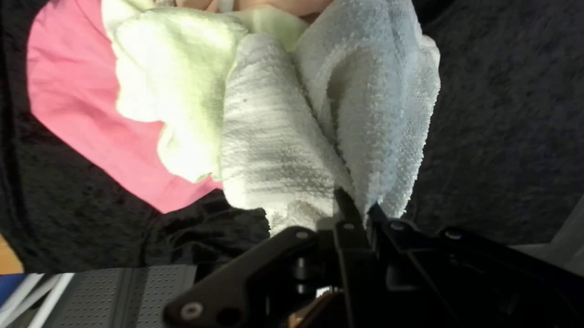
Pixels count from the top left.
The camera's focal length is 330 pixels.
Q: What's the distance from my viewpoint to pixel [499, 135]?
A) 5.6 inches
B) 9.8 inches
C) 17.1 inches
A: C
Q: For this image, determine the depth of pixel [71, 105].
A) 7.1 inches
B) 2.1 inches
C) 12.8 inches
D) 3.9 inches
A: C
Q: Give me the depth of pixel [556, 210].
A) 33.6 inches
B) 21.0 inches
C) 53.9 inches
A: B
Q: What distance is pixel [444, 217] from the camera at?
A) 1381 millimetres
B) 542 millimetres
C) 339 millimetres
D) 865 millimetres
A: B
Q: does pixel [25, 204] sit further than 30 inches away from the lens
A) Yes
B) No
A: B
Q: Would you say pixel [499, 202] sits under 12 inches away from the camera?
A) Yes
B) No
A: B
